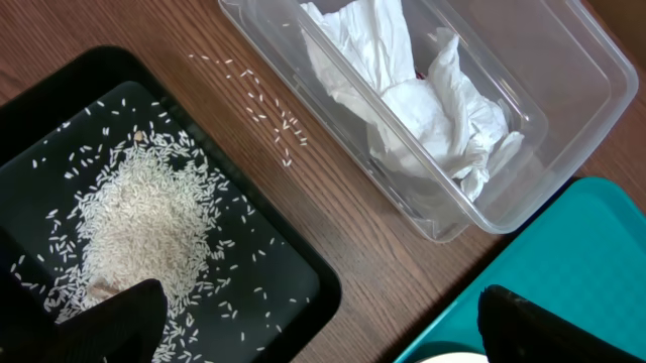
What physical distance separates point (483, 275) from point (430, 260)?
0.053 m

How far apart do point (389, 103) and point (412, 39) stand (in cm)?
11.0

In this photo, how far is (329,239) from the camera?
0.294 meters

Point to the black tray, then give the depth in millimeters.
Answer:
(61,101), 266 millimeters

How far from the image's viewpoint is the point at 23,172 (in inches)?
10.15

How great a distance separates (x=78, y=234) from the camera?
0.844 feet

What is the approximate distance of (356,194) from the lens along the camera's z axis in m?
0.304

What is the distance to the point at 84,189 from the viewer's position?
0.862 ft

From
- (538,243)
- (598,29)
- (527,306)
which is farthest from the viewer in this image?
(538,243)

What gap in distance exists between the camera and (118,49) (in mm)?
284

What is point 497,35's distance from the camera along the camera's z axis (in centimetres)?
32.9

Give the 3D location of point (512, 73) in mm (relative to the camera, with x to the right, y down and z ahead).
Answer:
(196, -115, 338)

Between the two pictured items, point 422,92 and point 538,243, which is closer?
point 422,92

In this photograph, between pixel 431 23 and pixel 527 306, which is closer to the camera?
pixel 527 306

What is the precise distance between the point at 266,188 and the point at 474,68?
0.248 metres

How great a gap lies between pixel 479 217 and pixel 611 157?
27.6 cm

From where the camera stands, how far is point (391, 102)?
0.895ft

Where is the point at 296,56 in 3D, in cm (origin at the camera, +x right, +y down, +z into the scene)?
(-2.6, -11.6, 30.0)
